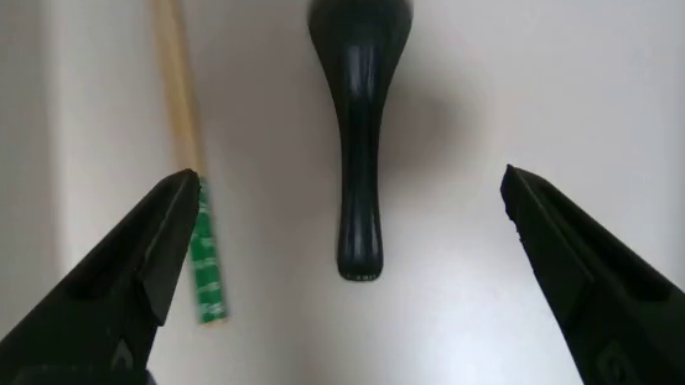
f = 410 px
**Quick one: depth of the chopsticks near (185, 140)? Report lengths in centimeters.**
approx. 20 centimeters

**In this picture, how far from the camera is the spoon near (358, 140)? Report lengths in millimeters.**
approx. 187 millimeters

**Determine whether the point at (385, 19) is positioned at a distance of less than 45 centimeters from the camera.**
yep

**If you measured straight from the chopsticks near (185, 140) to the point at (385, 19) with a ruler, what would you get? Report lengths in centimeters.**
approx. 11 centimeters

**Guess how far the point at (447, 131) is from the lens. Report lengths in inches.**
approx. 8 inches

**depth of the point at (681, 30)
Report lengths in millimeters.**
approx. 196 millimeters

